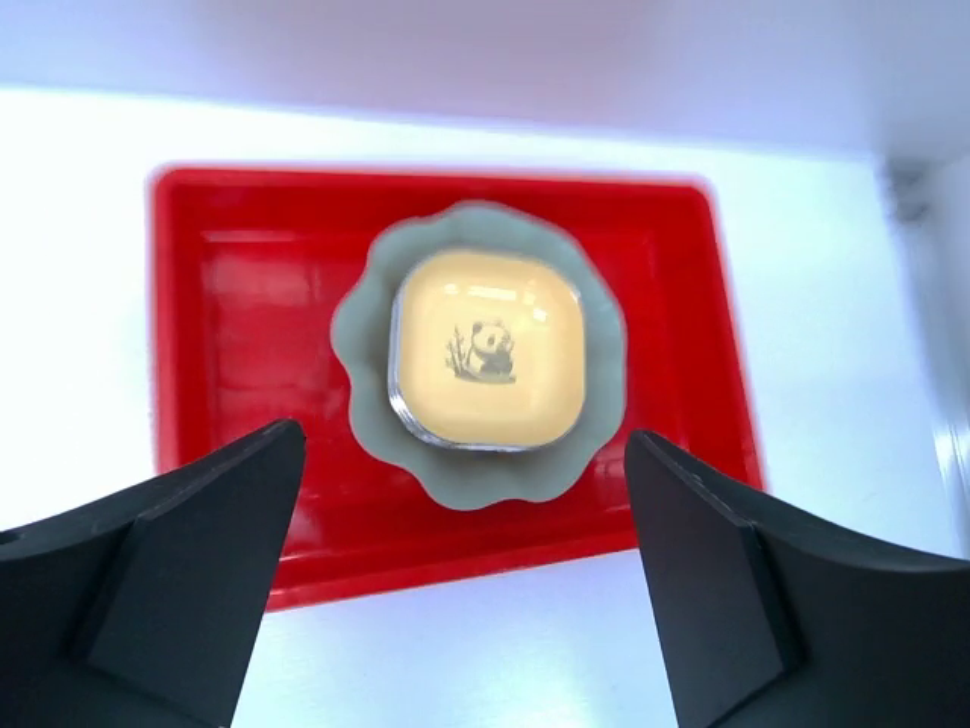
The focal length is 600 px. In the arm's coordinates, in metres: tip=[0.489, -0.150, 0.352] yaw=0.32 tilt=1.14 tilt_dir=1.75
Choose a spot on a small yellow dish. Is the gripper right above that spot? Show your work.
Small yellow dish: at (487, 367)
Where the gripper would land: (350, 486)
Offset right in the picture ~ 0.098 m
Offset up in the picture ~ 0.093 m
Picture right, in the arm's axes = (cos(yaw), sin(yaw)) = (cos(0.32), sin(0.32)) = (0.949, 0.315)
Picture up, in the arm's axes = (-sin(yaw), cos(yaw)) = (-0.315, 0.949)
Move = offset right * picture right + offset up * picture up = 0.098 * (0.949, 0.315) + 0.093 * (-0.315, 0.949) = (0.064, 0.119) m
Target = tip + move = (0.489, -0.150) + (0.064, 0.119) = (0.553, -0.031) m
Length of the move = sqrt(0.064**2 + 0.119**2) = 0.135 m
Lined up (within 0.02 m)? 0.135 >= 0.02, so no
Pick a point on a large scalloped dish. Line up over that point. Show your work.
Large scalloped dish: at (463, 478)
Where the gripper would land: (350, 486)
Offset right in the picture ~ 0.074 m
Offset up in the picture ~ 0.005 m
Picture right, in the arm's axes = (cos(yaw), sin(yaw)) = (cos(0.32), sin(0.32)) = (0.949, 0.315)
Picture up, in the arm's axes = (-sin(yaw), cos(yaw)) = (-0.315, 0.949)
Move = offset right * picture right + offset up * picture up = 0.074 * (0.949, 0.315) + 0.005 * (-0.315, 0.949) = (0.069, 0.028) m
Target = tip + move = (0.489, -0.150) + (0.069, 0.028) = (0.558, -0.122) m
Length of the move = sqrt(0.069**2 + 0.028**2) = 0.074 m
Lined up already (within 0.02 m)? 0.074 >= 0.02, so no
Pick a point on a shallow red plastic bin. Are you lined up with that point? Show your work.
Shallow red plastic bin: at (261, 249)
Where the gripper would land: (350, 486)
Offset right in the picture ~ -0.080 m
Offset up in the picture ~ 0.178 m
Picture right, in the arm's axes = (cos(yaw), sin(yaw)) = (cos(0.32), sin(0.32)) = (0.949, 0.315)
Picture up, in the arm's axes = (-sin(yaw), cos(yaw)) = (-0.315, 0.949)
Move = offset right * picture right + offset up * picture up = -0.080 * (0.949, 0.315) + 0.178 * (-0.315, 0.949) = (-0.132, 0.144) m
Target = tip + move = (0.489, -0.150) + (-0.132, 0.144) = (0.357, -0.006) m
Length of the move = sqrt((-0.132)**2 + 0.144**2) = 0.195 m
Lined up (within 0.02 m)? 0.195 >= 0.02, so no
